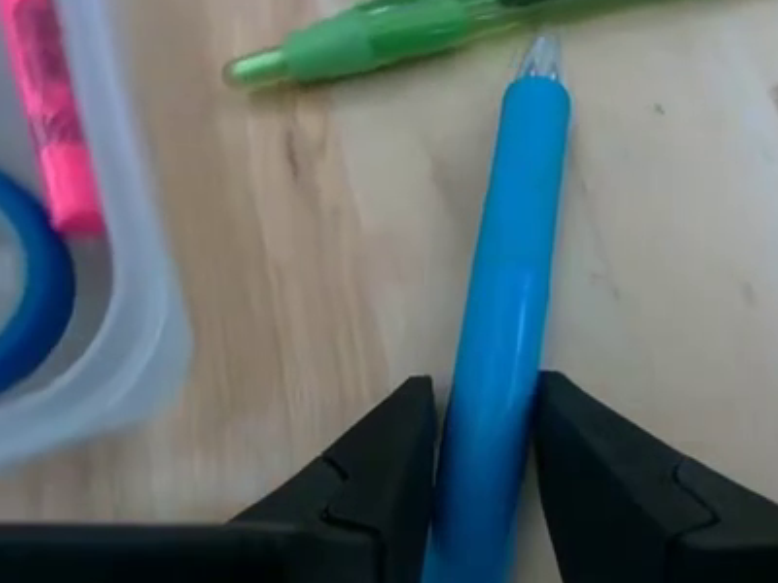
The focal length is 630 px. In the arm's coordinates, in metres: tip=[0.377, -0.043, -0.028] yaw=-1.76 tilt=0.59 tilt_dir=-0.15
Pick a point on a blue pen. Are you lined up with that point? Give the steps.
Blue pen: at (495, 364)
Where the gripper would land: (486, 410)
Offset right in the picture ≈ 0.001 m
Offset up in the picture ≈ 0.006 m
Picture right, in the arm's axes = (cos(yaw), sin(yaw)) = (cos(-1.76), sin(-1.76)) = (-0.188, -0.982)
Picture up, in the arm's axes = (-sin(yaw), cos(yaw)) = (0.982, -0.188)
Move = offset right × picture right + offset up × picture up = 0.001 × (-0.188, -0.982) + 0.006 × (0.982, -0.188) = (0.006, -0.002) m
New position = tip + move = (0.377, -0.043) + (0.006, -0.002) = (0.383, -0.045) m
Distance to move = √(0.006² + (-0.002)²) = 0.006 m
Lined up (within 0.02 m)? 0.006 < 0.02, so yes
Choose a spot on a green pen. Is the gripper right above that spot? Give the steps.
Green pen: at (444, 16)
Where the gripper would land: (486, 410)
Offset right in the picture ≈ -0.006 m
Offset up in the picture ≈ 0.070 m
Picture right, in the arm's axes = (cos(yaw), sin(yaw)) = (cos(-1.76), sin(-1.76)) = (-0.188, -0.982)
Picture up, in the arm's axes = (-sin(yaw), cos(yaw)) = (0.982, -0.188)
Move = offset right × picture right + offset up × picture up = -0.006 × (-0.188, -0.982) + 0.070 × (0.982, -0.188) = (0.070, -0.007) m
New position = tip + move = (0.377, -0.043) + (0.070, -0.007) = (0.447, -0.050) m
Distance to move = √(0.070² + (-0.007)²) = 0.070 m
Lined up (within 0.02 m)? 0.070 ≥ 0.02, so no
